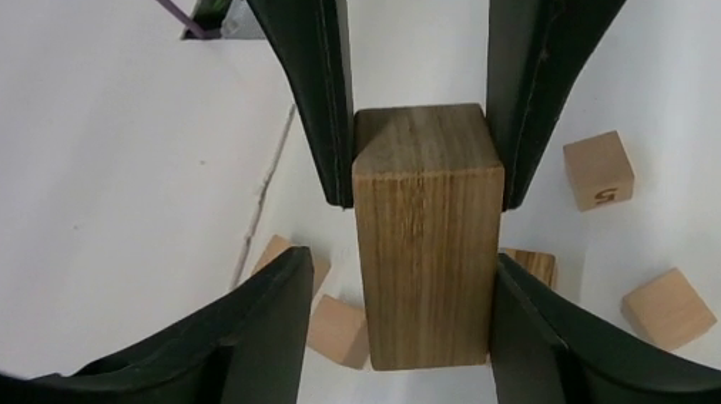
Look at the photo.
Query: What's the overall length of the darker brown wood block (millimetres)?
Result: approx. 65 mm
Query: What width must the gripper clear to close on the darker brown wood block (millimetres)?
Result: approx. 30 mm
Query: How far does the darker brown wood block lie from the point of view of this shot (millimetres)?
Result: approx. 119 mm
